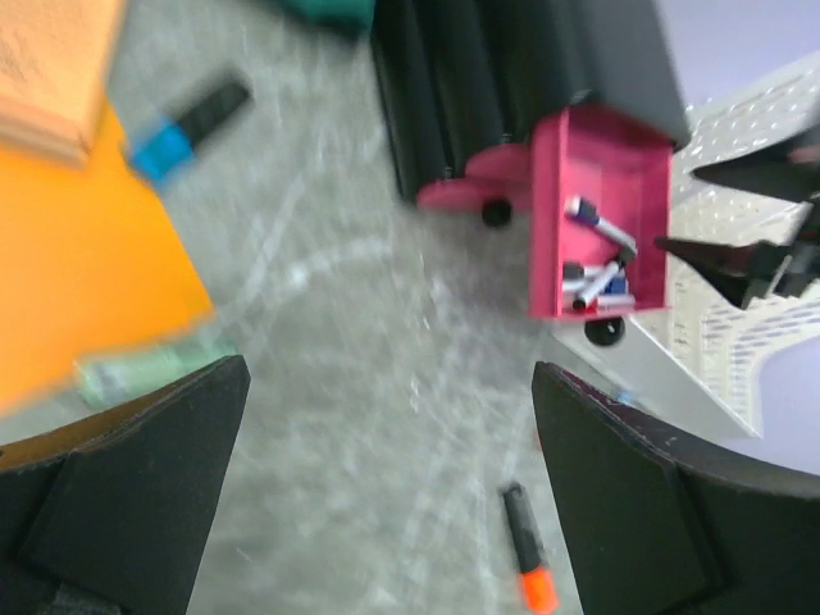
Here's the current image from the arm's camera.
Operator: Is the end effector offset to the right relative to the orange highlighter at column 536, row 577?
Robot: No.
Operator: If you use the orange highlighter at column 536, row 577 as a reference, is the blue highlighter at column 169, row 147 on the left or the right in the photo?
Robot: Left.
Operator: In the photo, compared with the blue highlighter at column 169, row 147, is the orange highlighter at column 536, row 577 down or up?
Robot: Down.
